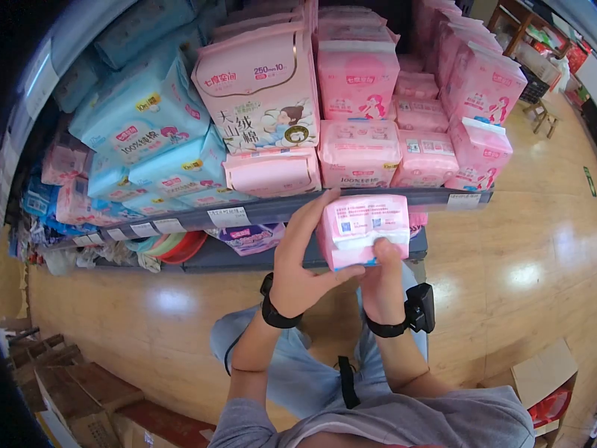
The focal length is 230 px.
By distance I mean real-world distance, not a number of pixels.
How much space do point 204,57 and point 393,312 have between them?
0.323m

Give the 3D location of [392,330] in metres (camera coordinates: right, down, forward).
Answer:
(0.113, 0.132, 0.244)

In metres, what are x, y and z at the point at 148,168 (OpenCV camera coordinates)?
(-0.168, -0.062, 0.208)

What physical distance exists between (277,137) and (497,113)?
285mm

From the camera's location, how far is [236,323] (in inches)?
16.98

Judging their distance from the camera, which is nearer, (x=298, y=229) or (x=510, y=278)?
(x=298, y=229)

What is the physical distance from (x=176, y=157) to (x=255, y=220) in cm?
19.2

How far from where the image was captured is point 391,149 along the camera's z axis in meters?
0.249

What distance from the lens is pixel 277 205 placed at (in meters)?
0.337

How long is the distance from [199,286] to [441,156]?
0.986 metres

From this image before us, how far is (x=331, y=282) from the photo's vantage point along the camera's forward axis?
218mm

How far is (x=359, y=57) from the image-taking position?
0.183m

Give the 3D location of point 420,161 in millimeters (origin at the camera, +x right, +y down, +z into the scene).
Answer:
(149, -80, 247)

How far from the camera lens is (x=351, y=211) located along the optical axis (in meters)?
0.205

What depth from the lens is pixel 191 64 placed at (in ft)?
0.469

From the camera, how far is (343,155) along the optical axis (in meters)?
0.259

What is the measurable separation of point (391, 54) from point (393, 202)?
6.41 inches

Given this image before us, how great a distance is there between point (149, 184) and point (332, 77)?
0.778 ft

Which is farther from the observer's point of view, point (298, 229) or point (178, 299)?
point (178, 299)

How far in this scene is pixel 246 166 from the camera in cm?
23.3
